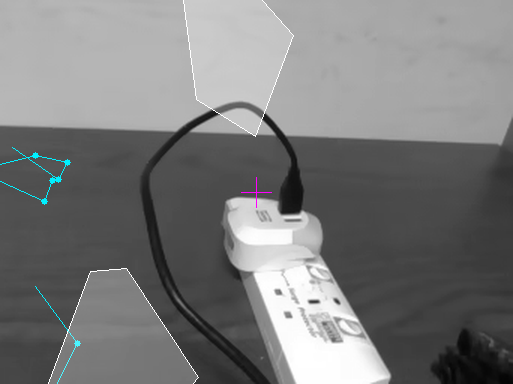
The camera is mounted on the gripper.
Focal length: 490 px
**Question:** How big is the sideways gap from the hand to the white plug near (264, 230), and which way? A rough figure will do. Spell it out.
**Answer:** Two inches to the right

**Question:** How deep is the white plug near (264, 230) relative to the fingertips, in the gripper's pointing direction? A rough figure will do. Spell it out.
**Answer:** Nine inches

